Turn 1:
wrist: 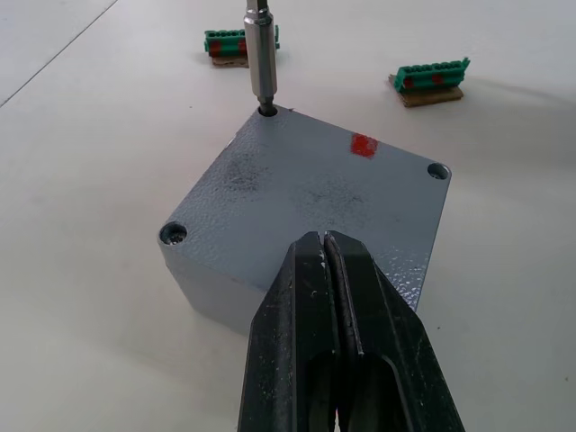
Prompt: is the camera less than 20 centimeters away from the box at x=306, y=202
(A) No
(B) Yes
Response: B

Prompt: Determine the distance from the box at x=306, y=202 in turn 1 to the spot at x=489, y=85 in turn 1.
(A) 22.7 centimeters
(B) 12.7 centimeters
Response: A

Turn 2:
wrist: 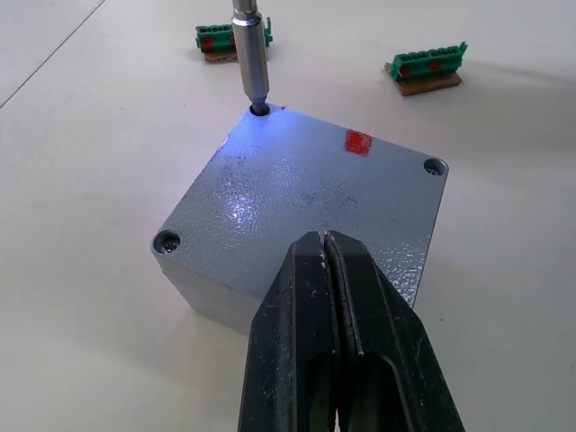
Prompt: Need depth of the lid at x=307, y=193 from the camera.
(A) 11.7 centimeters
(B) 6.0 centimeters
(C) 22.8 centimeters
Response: A

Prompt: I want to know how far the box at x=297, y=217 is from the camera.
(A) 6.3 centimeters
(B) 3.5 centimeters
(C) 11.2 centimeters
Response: C

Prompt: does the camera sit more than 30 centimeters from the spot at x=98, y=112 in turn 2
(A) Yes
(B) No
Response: B

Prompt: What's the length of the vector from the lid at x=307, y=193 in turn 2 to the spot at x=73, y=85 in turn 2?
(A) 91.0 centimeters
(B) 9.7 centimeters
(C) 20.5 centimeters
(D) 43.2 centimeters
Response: C

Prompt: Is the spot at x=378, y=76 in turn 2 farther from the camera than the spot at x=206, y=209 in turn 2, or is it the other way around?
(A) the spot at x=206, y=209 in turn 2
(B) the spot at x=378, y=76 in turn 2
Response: B

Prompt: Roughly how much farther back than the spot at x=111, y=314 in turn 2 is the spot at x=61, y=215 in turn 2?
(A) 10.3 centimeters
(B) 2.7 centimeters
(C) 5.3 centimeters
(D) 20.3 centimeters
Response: B

